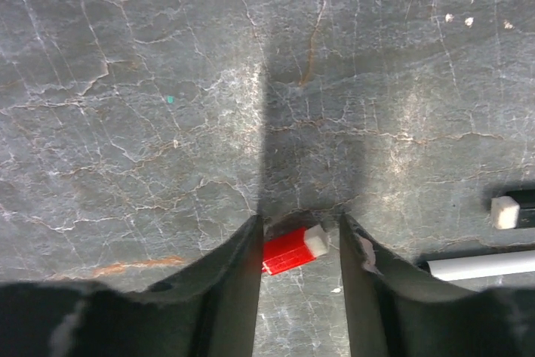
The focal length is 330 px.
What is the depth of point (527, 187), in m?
0.138
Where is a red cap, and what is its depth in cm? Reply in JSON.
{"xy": [299, 247], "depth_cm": 14.5}
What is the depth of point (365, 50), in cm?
11.8
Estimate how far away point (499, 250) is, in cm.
15.3
